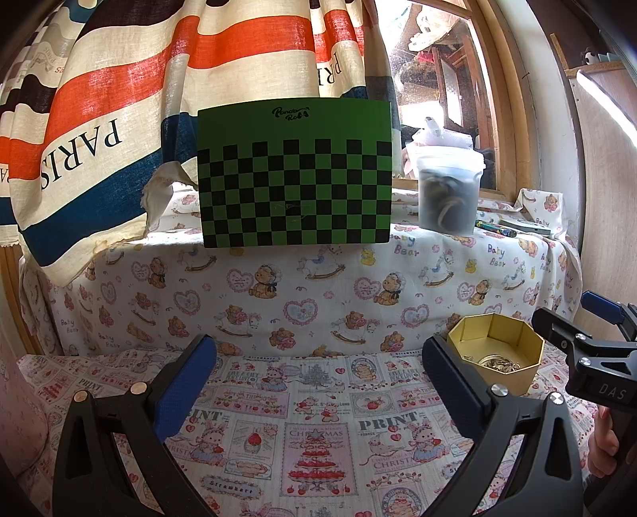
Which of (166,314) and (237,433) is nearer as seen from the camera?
(237,433)

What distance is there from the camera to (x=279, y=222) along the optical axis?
0.208 m

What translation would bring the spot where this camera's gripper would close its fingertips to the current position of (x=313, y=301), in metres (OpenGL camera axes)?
(-0.003, -0.003, -0.127)

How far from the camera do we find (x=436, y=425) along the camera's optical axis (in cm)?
16.2

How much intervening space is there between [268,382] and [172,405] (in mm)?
185

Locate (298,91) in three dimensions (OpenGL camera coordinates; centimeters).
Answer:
(-2.4, 23.1, -26.4)

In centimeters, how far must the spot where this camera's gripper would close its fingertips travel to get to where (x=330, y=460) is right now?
11.6

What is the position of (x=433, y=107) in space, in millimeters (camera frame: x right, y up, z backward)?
(302, 409, -481)

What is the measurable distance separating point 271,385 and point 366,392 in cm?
9.6

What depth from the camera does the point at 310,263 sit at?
9.57 inches

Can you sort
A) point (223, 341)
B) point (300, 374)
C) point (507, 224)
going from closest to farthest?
1. point (300, 374)
2. point (223, 341)
3. point (507, 224)

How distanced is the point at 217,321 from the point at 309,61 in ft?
1.186

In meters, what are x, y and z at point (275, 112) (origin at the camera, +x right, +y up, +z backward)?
(-0.035, 0.128, -0.174)

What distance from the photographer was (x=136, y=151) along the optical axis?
0.205 meters

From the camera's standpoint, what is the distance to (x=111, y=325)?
0.253 meters

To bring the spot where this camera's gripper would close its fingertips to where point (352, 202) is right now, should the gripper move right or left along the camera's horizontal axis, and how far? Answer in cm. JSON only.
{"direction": "right", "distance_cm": 3.1}

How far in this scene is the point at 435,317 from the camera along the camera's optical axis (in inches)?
10.58

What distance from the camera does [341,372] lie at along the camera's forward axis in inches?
9.76

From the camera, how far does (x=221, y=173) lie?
190 millimetres

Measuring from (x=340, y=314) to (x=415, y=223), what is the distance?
16.7 cm

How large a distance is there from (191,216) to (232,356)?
0.212m

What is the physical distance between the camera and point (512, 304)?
0.886 feet

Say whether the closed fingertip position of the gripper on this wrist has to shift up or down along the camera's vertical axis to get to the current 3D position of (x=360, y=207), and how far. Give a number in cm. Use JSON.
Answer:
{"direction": "up", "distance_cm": 8.5}

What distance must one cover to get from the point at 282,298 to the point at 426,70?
71.9 cm

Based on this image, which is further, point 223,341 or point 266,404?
point 223,341

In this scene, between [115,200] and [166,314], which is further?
[166,314]

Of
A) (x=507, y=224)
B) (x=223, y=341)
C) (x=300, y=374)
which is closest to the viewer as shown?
(x=300, y=374)
